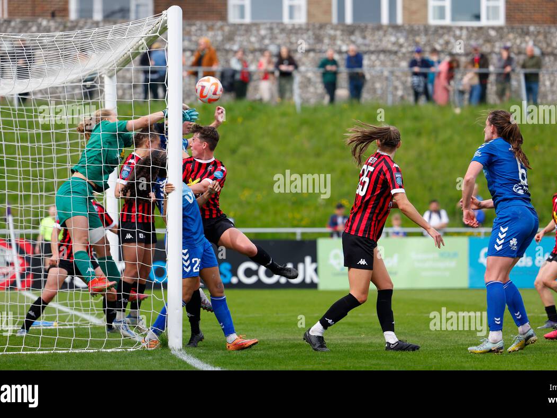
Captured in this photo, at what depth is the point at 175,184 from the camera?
7.38 m

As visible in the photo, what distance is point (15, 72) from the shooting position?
8.92 meters

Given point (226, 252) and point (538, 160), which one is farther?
point (538, 160)

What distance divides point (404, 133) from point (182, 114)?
16.9m

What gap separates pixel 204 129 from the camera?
799 cm

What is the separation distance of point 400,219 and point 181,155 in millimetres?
13590

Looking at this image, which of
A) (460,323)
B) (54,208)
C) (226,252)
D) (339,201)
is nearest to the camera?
(460,323)

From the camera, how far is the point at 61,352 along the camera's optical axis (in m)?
7.41

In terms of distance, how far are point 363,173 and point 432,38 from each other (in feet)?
70.1

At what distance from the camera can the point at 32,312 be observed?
8.99 metres

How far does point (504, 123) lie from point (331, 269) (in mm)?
10956

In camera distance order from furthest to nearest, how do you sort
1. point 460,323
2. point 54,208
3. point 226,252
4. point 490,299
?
point 226,252 > point 54,208 > point 460,323 > point 490,299

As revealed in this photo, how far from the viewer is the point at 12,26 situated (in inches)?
1047

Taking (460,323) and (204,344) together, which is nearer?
(204,344)

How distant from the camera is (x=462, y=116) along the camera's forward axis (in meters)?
24.1

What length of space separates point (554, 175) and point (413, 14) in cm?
1023

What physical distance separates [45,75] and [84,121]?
2.68 feet

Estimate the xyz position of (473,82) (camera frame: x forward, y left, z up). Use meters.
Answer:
(23.23, -6.04, 3.93)

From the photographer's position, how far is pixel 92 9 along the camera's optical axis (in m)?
28.5

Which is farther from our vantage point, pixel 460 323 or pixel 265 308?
pixel 265 308

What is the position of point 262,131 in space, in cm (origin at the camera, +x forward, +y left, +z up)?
(2400, 52, 246)

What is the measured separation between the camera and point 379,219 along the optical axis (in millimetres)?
7325

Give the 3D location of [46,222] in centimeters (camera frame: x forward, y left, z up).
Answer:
(1240, 377, -22)
